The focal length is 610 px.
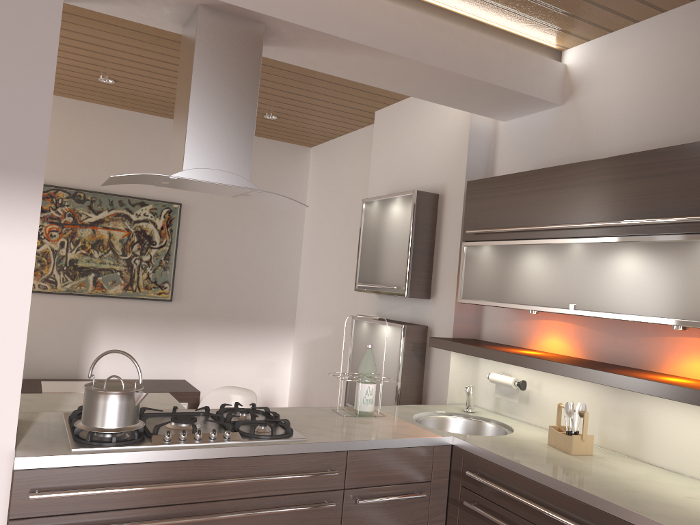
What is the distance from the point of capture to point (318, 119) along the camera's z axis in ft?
14.9

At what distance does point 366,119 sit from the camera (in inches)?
174

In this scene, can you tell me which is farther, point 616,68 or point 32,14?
point 616,68

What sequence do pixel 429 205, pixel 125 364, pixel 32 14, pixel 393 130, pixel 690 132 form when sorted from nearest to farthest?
pixel 32 14
pixel 690 132
pixel 429 205
pixel 393 130
pixel 125 364

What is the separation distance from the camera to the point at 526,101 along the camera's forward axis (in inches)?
113

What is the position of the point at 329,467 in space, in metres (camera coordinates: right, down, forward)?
(-0.07, 0.75, 2.23)

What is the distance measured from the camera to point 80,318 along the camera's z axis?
4595 mm

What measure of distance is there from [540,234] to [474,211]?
1.49ft

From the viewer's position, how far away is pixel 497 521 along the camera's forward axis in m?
2.19

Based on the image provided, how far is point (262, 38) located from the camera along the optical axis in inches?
88.8

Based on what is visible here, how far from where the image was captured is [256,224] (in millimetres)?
5252

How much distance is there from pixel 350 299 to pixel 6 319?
9.66 feet

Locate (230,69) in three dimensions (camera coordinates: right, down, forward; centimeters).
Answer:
(-44, -70, 220)

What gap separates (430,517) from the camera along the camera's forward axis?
2.45m

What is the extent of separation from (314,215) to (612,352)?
3197mm

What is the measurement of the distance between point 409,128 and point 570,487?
2.43 m

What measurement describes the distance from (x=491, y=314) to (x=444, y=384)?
1.48 ft

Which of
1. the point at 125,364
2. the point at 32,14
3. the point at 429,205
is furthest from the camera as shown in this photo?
the point at 125,364

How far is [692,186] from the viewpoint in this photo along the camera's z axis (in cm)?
195

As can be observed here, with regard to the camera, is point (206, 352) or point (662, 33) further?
point (206, 352)

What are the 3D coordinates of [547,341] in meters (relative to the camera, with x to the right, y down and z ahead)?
(0.92, 0.37, 2.83)

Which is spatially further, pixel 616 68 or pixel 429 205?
pixel 429 205

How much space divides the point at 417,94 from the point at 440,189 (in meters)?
0.68
